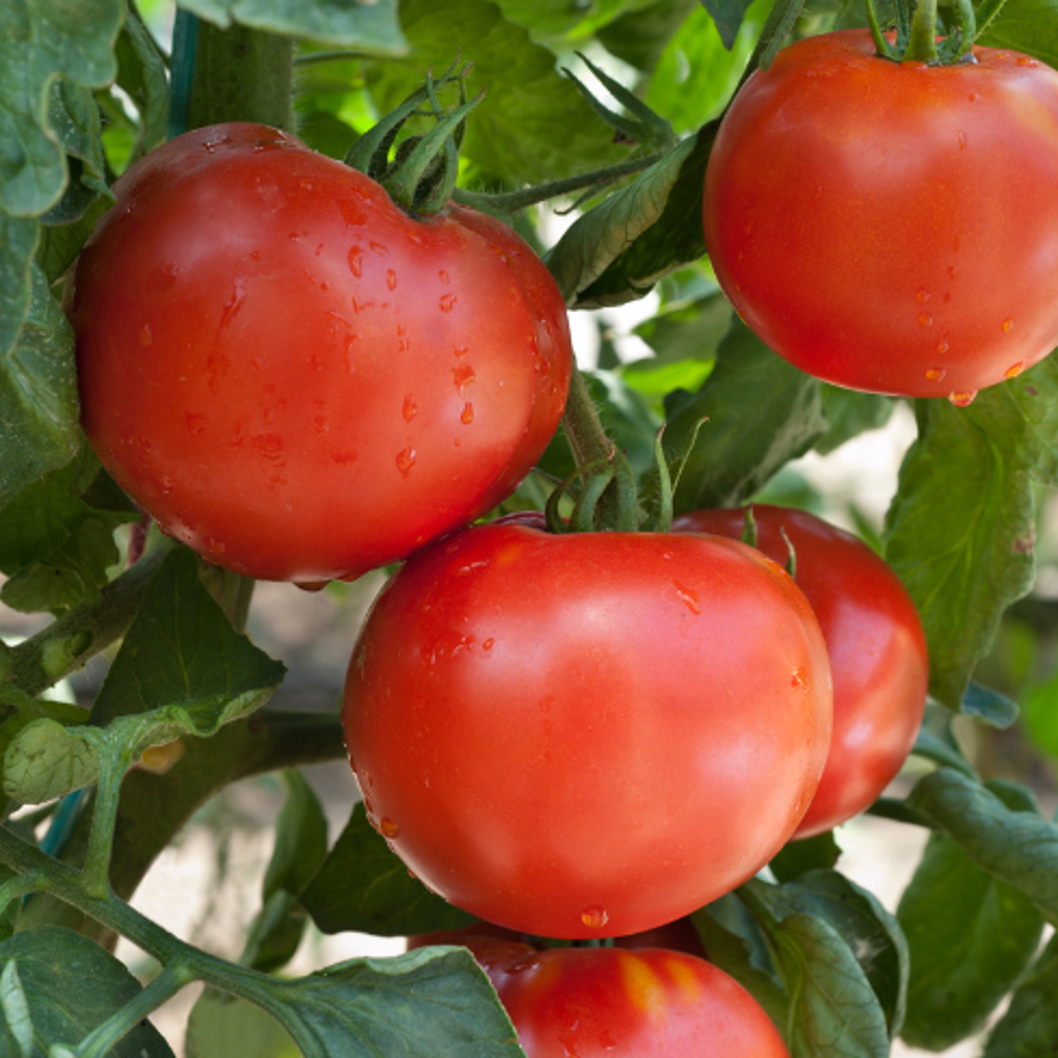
In the real scene, the spot at x=234, y=154 and the ripe tomato @ x=310, y=358 are separated by 36 millimetres, point to point.
From the lens, the green leaf @ x=989, y=503 is about 447 millimetres away.
The distance of the spot at x=591, y=7 from the green leaf @ x=989, y=503 is about 179 millimetres.
The range from the camera to the spot at x=414, y=725 is 342 millimetres.
From where the picture was taken, the ripe tomato @ x=310, y=358 is about 320 millimetres away.
The actual distance between the spot at x=394, y=883 and the spot at x=414, y=725 is close to 116 millimetres.
Out of the spot at x=591, y=7 and the spot at x=234, y=154, the one further from the camera is the spot at x=591, y=7.
